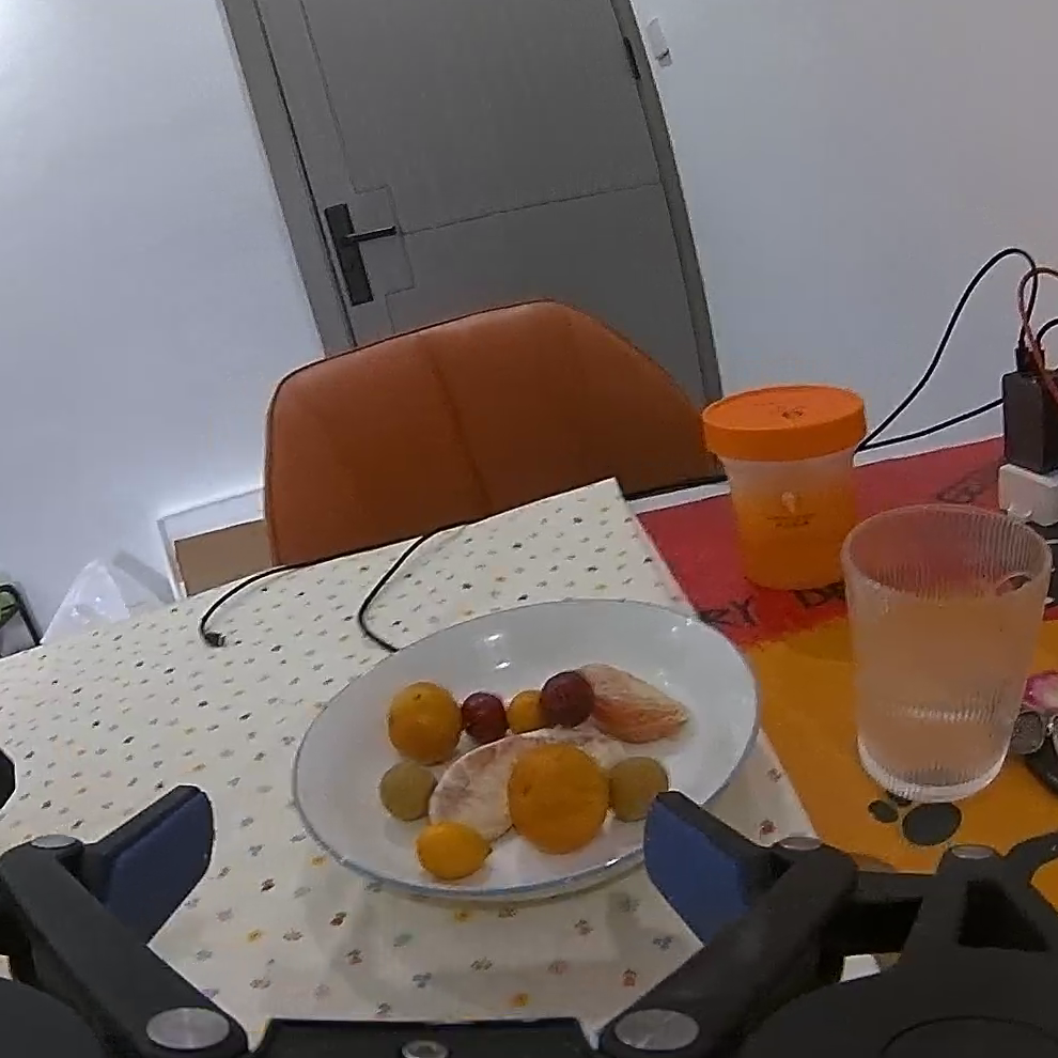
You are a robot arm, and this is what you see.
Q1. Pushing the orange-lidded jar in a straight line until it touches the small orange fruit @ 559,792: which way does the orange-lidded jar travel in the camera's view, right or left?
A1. left

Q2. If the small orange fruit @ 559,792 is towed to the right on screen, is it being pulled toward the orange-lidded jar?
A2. yes

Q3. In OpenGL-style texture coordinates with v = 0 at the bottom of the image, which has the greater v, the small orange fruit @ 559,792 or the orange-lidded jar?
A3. the orange-lidded jar

